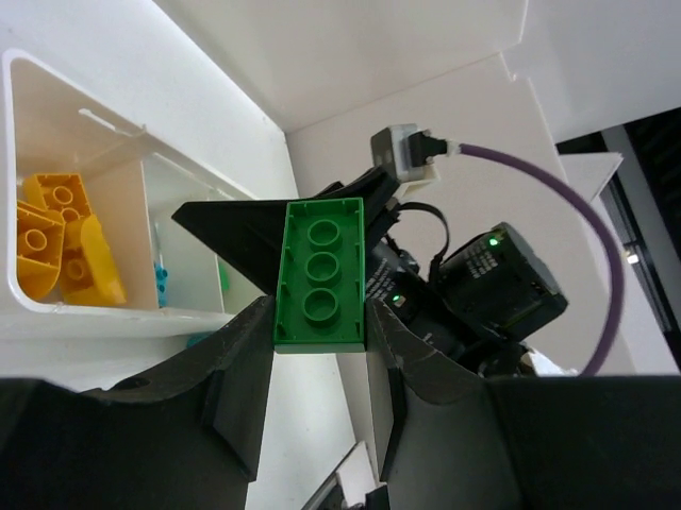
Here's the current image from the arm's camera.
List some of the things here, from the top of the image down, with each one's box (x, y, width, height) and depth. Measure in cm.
- white plastic bin: [0, 50, 259, 289]; 31.9 cm
- yellow toy block: [22, 173, 71, 50]; 29.7 cm
- yellow toy block: [17, 201, 48, 100]; 25.1 cm
- yellow toy block: [60, 214, 67, 92]; 28.3 cm
- blue toy block: [154, 261, 14, 46]; 36.5 cm

